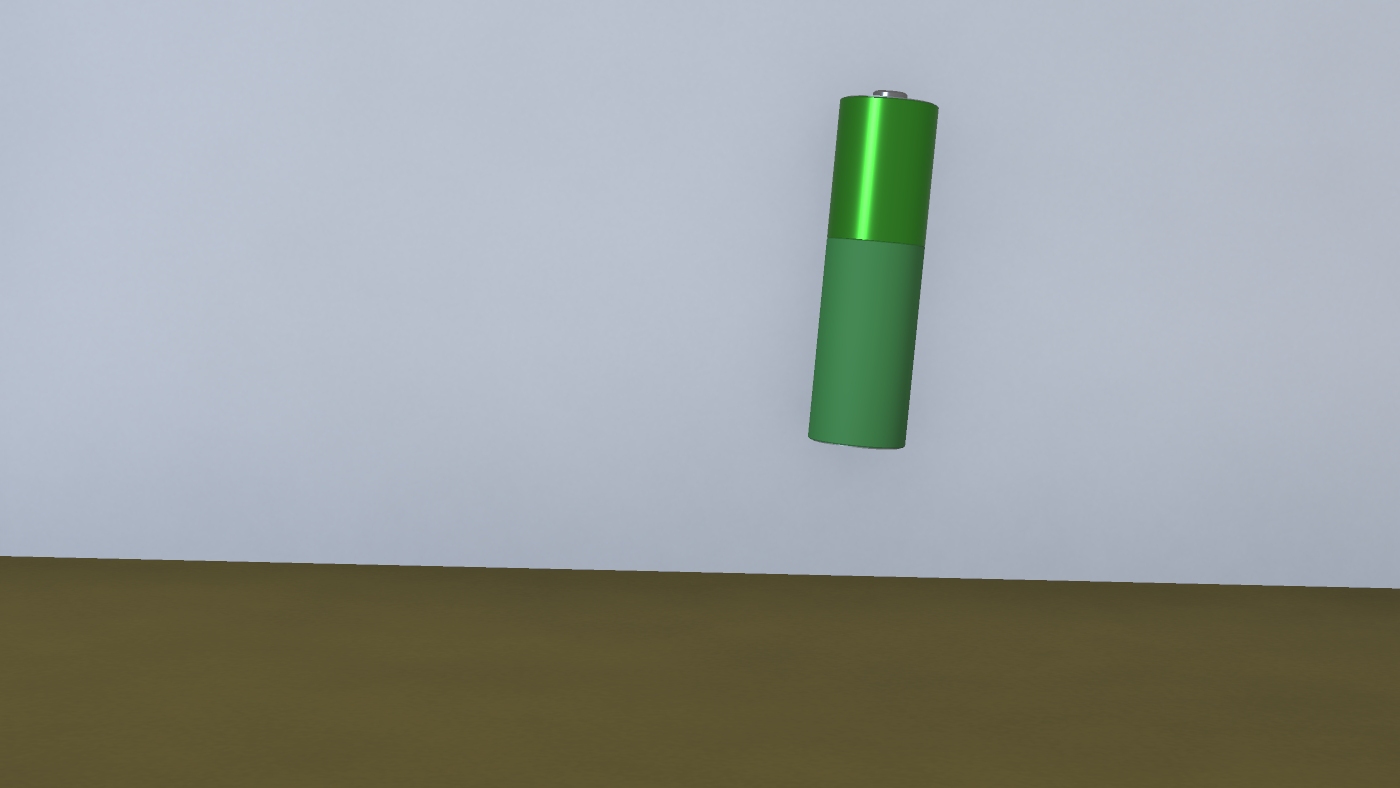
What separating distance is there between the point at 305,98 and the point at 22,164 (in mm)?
43

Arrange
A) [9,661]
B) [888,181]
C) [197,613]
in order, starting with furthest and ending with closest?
1. [888,181]
2. [197,613]
3. [9,661]

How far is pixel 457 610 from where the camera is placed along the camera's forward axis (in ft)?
0.764

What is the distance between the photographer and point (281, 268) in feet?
0.866

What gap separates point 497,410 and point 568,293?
21 millimetres

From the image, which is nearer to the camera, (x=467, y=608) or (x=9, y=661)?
(x=9, y=661)

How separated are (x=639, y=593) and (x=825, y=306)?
49mm

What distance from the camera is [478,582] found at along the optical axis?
10.00 inches

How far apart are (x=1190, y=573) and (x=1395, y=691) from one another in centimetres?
6.9

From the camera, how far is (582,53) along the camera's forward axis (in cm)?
26.2

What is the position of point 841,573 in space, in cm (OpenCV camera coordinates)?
(2.1, 2.7, 26.7)

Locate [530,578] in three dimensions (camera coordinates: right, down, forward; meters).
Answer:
(-0.025, 0.027, 0.258)

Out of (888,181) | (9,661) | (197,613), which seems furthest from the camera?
(888,181)

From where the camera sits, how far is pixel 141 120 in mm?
263

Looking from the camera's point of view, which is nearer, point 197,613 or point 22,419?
point 197,613

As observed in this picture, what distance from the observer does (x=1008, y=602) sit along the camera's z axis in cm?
24.8

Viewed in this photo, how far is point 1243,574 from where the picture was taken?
26.7cm

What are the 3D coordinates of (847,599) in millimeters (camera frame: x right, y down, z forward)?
(21, 29, 248)

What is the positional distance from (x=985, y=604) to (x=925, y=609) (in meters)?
0.010

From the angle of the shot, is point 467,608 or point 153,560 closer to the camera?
point 467,608

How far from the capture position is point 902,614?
9.35 inches

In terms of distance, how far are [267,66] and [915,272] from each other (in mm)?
101

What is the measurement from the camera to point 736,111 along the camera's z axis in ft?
0.861
